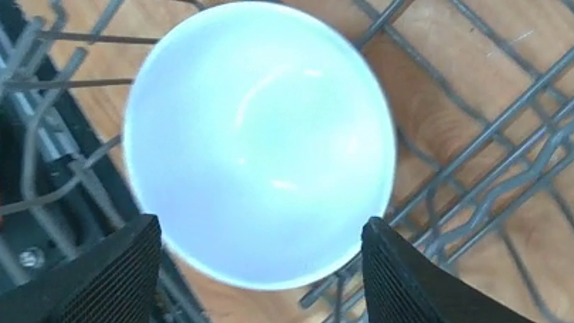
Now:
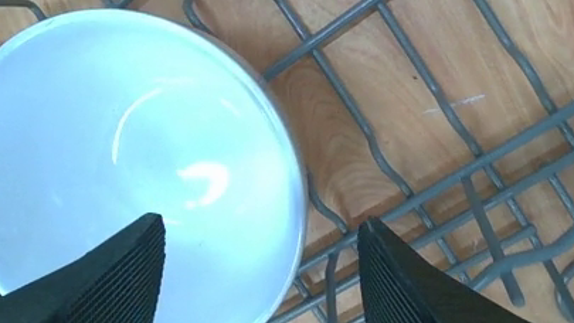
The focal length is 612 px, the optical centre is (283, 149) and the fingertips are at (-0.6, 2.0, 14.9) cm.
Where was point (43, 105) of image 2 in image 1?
[184, 97]
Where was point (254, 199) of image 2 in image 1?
[358, 157]
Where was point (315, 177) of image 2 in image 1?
[405, 132]
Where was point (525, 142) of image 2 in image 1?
out of view
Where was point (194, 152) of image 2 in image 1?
[307, 124]
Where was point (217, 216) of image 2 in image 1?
[330, 175]
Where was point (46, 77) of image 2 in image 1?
[185, 73]
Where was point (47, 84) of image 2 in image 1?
[187, 79]
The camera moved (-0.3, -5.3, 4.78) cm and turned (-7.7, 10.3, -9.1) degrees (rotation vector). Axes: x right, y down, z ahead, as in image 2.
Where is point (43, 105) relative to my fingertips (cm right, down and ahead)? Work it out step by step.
Match in image 1: (184, 97)
Lens distortion: small
Corrected for the turn = (184, 97) rotated by (7.7, -10.3, 9.1) degrees = (80, -17)
Disparity in y = -17 - 105 = -122 px
Pixels from centre = -17 - 149 = -166 px
Depth = (focal length * move down - pixels from centre * move ahead) / disparity = (612 * (-5.3) - (-166) * 4.78) / (-122) = (-3243.6 - (-793.48)) / (-122) = -2450.12 / (-122) = 20.1 cm
Right of the camera = (x - centre x) * depth / focal length = (43 - 283) * 20.1 / 612 = -7.9 cm
Down from the camera = (y - centre y) * depth / focal length = (105 - 149) * 20.1 / 612 = -1.4 cm
From the fingertips = (right, down, depth) - fingertips = (-7.9, -1.4, 20.1) - (-0.6, 2.0, 14.9) = (-7.3, -3.4, 5.2) cm
Between the fingers? no
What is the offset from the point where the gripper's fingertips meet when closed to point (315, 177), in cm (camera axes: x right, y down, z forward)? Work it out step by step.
Match in image 1: (405, 132)
Lens distortion: small
Corrected for the turn = (405, 132) rotated by (7.7, -10.3, 9.1) degrees = (302, 61)
Disparity in y = 61 - 177 = -116 px
Pixels from centre = 61 - 149 = -88 px
Depth = (focal length * move down - pixels from centre * move ahead) / disparity = (612 * (-5.3) - (-88) * 4.78) / (-116) = (-3243.6 - (-420.64)) / (-116) = -2822.96 / (-116) = 24.3 cm
Right of the camera = (x - centre x) * depth / focal length = (315 - 283) * 24.3 / 612 = 1.3 cm
Down from the camera = (y - centre y) * depth / focal length = (177 - 149) * 24.3 / 612 = 1.1 cm
From the fingertips = (right, down, depth) - fingertips = (1.3, 1.1, 24.3) - (-0.6, 2.0, 14.9) = (1.9, -0.9, 9.4) cm
Between the fingers? no
